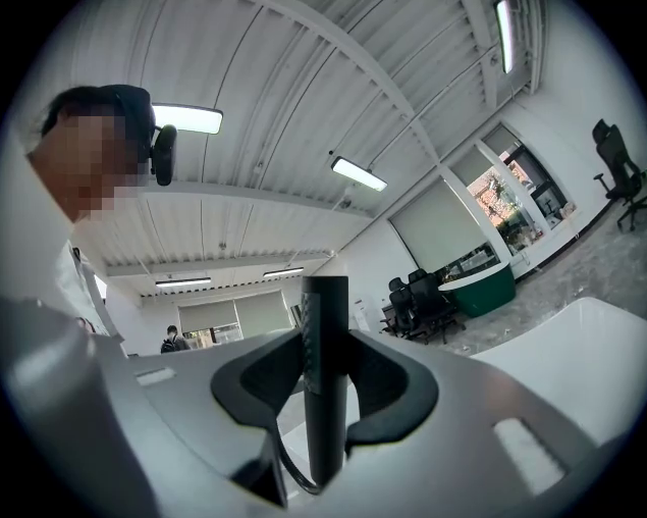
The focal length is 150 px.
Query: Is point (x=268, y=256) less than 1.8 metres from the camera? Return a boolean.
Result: False
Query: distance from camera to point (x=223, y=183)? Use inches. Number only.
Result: 61.9
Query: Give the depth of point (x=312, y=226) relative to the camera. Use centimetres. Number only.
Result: 327.4
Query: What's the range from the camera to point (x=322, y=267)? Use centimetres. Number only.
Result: 517.9
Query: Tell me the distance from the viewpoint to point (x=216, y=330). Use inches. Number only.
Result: 138.6
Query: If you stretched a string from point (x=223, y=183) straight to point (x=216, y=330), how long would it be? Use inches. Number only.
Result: 152.7
